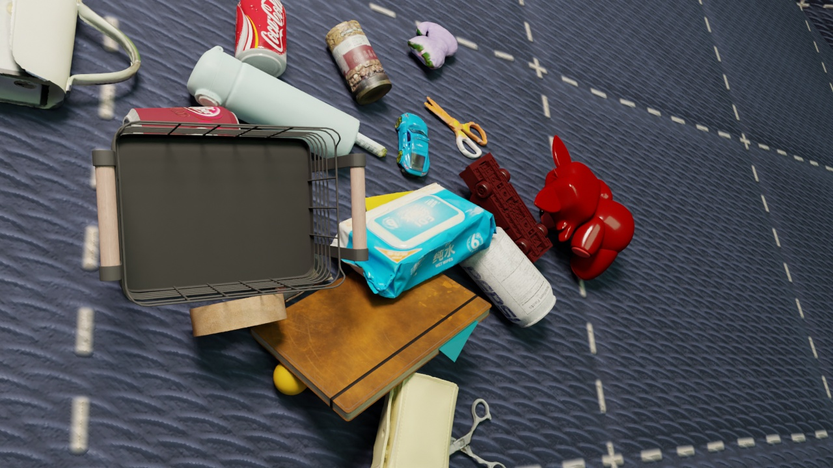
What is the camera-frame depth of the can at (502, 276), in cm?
84.7
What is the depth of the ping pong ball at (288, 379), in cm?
65.1
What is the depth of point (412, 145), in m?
0.858
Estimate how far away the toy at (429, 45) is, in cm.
96.8
